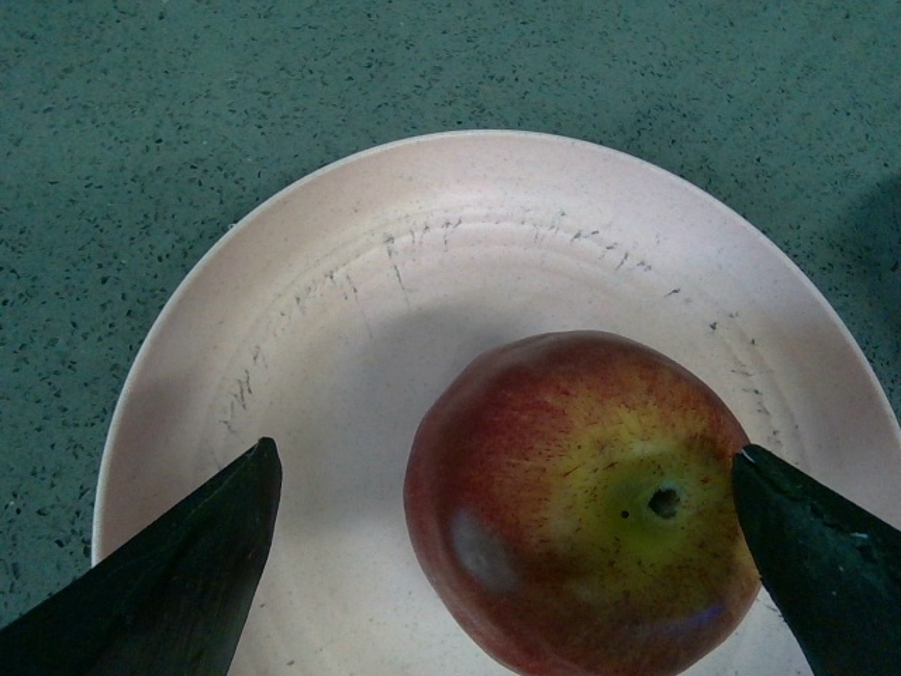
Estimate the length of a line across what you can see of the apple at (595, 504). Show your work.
True span ≈ 6.6 cm
Endpoints: (407, 521), (731, 493)
Span in pixels = √((731 - 407)² + (521 - 493)²) = 325 px
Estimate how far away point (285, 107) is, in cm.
21.4
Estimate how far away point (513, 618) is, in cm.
9.7
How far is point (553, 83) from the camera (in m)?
0.239
